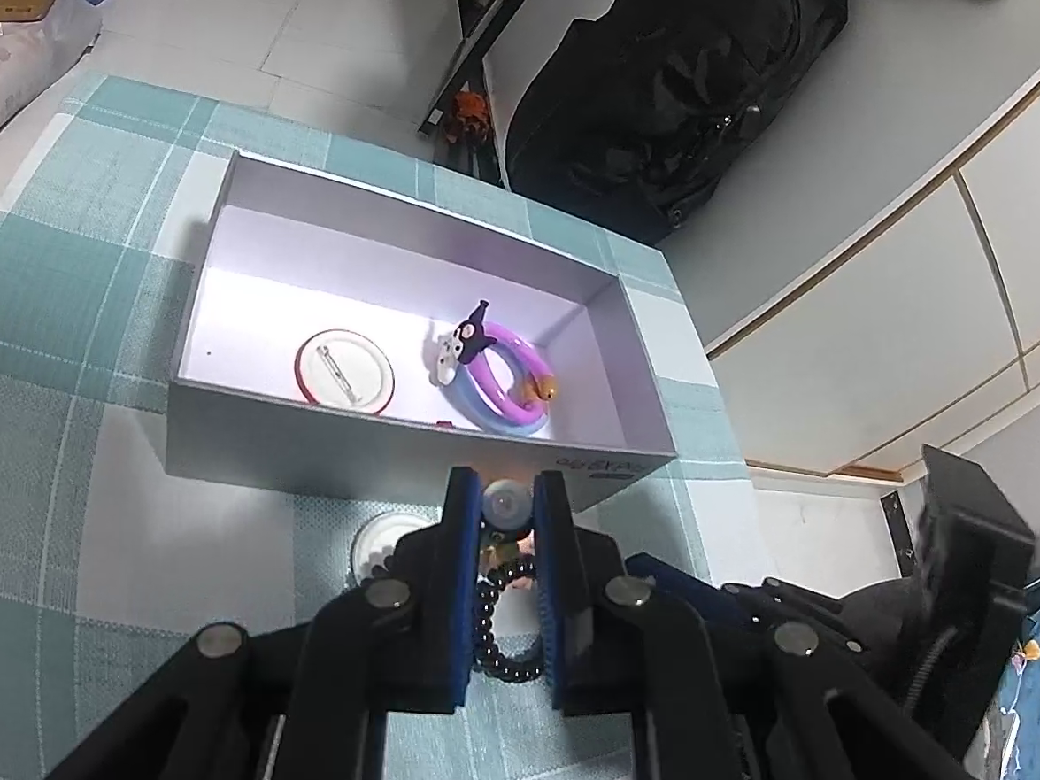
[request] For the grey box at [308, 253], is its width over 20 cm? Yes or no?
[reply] No.
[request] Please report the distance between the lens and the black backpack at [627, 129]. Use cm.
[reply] 51.1 cm.
